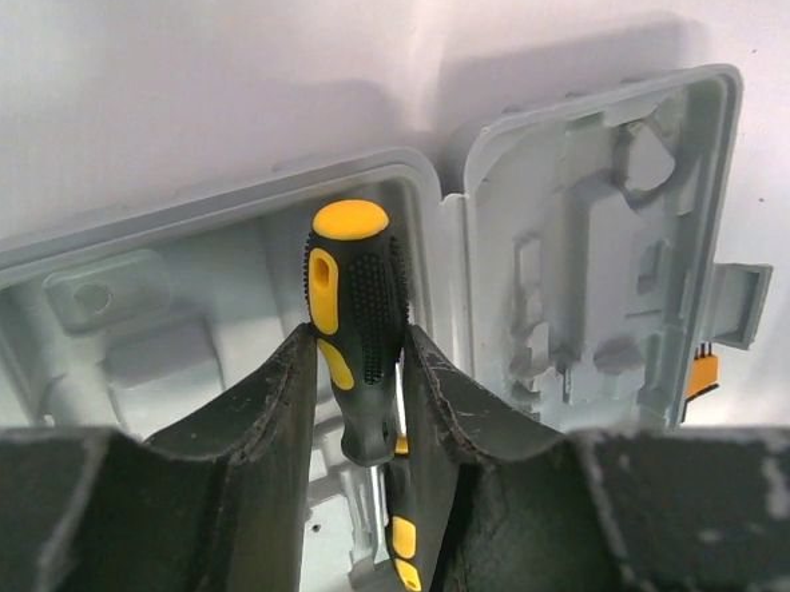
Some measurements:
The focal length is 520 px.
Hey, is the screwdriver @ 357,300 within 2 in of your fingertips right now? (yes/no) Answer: yes
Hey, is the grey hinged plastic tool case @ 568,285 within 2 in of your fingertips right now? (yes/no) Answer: no
